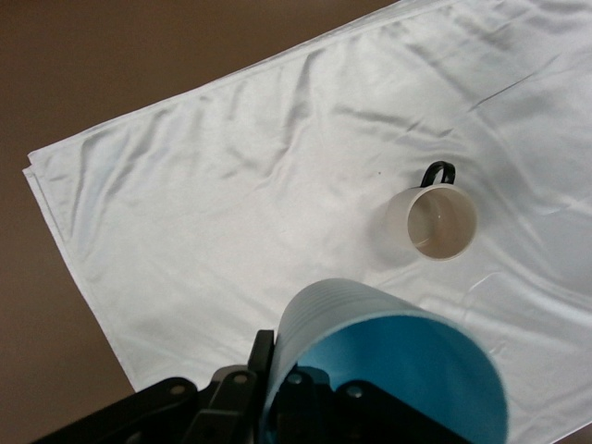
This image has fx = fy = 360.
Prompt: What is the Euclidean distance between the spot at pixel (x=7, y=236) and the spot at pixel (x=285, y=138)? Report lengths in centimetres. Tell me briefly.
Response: Somewhere around 39.4 cm.

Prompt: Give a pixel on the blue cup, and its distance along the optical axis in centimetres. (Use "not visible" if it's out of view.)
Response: (x=389, y=356), 18.3 cm

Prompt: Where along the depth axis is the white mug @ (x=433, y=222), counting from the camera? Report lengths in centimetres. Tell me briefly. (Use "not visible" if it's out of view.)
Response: Close to 51.9 cm.

